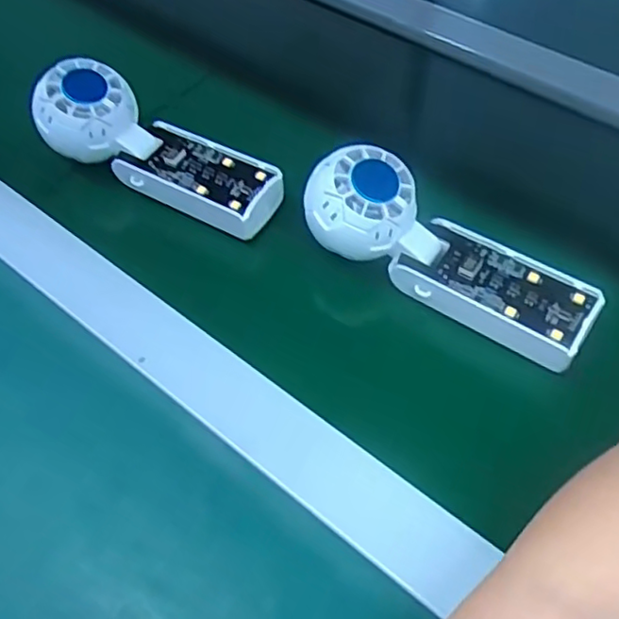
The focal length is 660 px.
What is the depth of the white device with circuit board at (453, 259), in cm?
36.2
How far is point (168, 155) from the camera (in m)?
0.38
